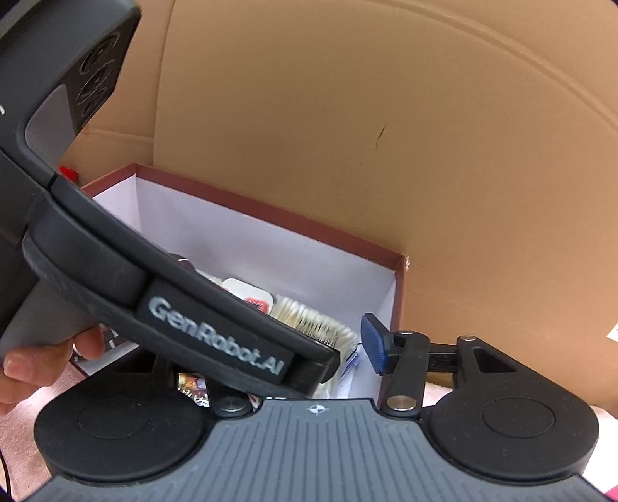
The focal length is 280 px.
Operator: depth from camera for the spot at pixel (x=104, y=107)
In cm, please. Roughly is fine. Just the number.
Robot: 23
Operator: between the spot at pixel (x=78, y=169) and the spot at pixel (x=446, y=195) which is further from camera
Robot: spot at pixel (x=78, y=169)
Operator: I need the actual distance from the spot at pixel (x=263, y=232) to the spot at pixel (x=104, y=107), not the on-screen one. In cm, please. Roughly is fine. Just the number.
Robot: 24
Operator: Which is nearer to us in this shot, the spot at pixel (x=263, y=232) or the spot at pixel (x=320, y=102)?
Robot: spot at pixel (x=320, y=102)
Operator: Please tell me the depth of the spot at pixel (x=140, y=188) as seen from the camera. In cm, please. Roughly is fine. Just the number.
Robot: 26
